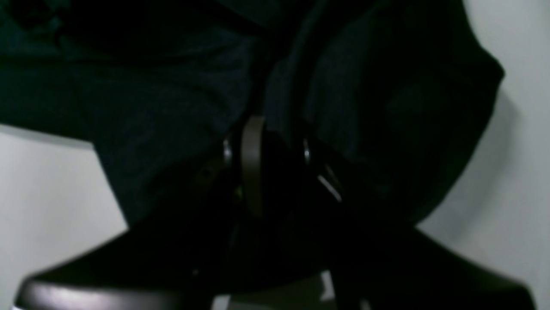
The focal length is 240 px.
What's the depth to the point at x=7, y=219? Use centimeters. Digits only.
14
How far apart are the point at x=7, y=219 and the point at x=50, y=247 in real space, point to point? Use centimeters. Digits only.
3
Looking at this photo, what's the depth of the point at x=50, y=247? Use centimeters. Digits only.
14
